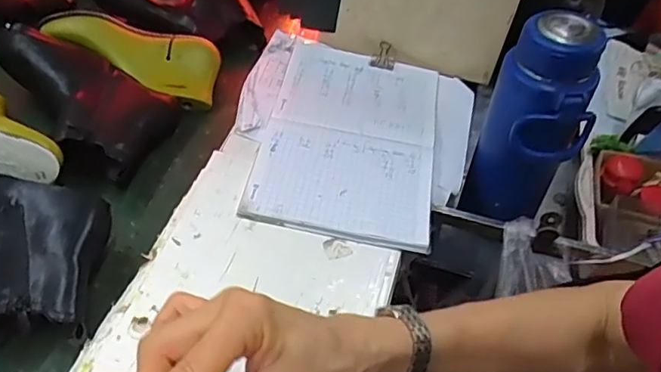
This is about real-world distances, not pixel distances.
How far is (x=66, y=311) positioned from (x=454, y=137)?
0.530 metres

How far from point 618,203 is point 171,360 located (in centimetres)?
59.6

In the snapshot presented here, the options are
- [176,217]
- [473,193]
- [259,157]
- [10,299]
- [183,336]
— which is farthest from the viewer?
[473,193]

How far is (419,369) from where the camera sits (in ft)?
1.159

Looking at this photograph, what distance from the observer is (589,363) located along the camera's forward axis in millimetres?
402

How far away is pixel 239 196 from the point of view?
24.26 inches

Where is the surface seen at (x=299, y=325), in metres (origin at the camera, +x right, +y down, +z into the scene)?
(-0.017, 0.076, 0.308)

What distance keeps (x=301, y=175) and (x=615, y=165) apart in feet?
1.377

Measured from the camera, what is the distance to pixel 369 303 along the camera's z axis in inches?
21.91

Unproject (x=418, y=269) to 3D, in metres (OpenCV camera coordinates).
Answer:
(0.114, 0.108, 0.739)

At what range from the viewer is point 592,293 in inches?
16.57

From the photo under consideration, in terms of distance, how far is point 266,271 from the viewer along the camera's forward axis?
22.08 inches

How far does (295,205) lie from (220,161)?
4.24 inches

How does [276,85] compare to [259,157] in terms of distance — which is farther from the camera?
[276,85]

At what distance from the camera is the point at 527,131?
2.034 ft

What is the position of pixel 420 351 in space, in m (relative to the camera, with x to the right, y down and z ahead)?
(0.055, 0.102, 0.349)

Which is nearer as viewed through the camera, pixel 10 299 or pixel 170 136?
pixel 10 299

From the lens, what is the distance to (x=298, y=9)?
0.875 m

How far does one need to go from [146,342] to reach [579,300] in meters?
0.298

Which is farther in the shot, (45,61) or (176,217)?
(45,61)

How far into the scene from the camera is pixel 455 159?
0.784m

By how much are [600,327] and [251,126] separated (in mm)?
441

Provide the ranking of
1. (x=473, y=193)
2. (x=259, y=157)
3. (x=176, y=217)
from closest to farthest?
(x=176, y=217), (x=259, y=157), (x=473, y=193)
